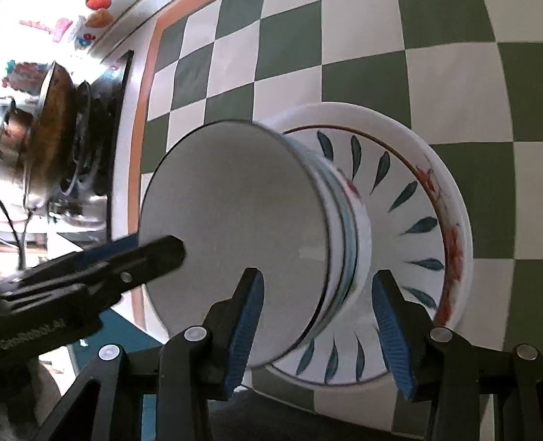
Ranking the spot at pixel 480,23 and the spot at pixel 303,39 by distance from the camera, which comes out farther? The spot at pixel 303,39 is the farther one.
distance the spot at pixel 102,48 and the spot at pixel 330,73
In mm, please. The distance is about 607 millimeters.
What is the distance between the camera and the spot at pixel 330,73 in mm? 213 millimeters from the camera.
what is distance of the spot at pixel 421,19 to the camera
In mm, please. Approximately 165 millimeters.
